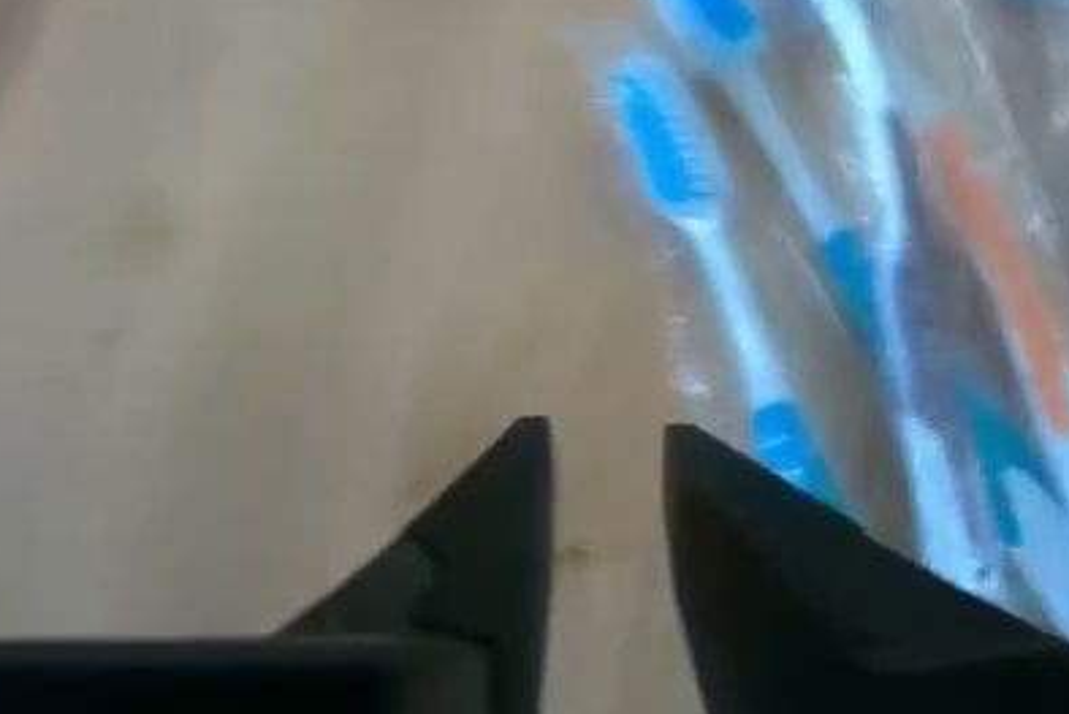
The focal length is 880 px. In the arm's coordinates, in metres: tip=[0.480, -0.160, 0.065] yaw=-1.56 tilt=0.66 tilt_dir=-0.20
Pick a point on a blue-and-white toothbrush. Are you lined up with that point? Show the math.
Blue-and-white toothbrush: pixel (644, 93)
Going straight down, the gripper lands at: (551, 487)
Gap right in the picture ~ 0.017 m
Gap up in the picture ~ 0.071 m
Picture right, in the arm's axes = (cos(yaw), sin(yaw)) = (cos(-1.56), sin(-1.56)) = (0.011, -1.000)
Picture up, in the arm's axes = (-sin(yaw), cos(yaw)) = (1.000, 0.011)
Move = gap right * picture right + gap up * picture up = 0.017 * (0.011, -1.000) + 0.071 * (1.000, 0.011) = (0.071, -0.016) m
Goal = tip + move = (0.480, -0.160) + (0.071, -0.016) = (0.551, -0.176) m
Distance to move = sqrt(0.071**2 + (-0.016)**2) = 0.073 m
Lined up (within 0.02 m)? 0.073 >= 0.02, so no
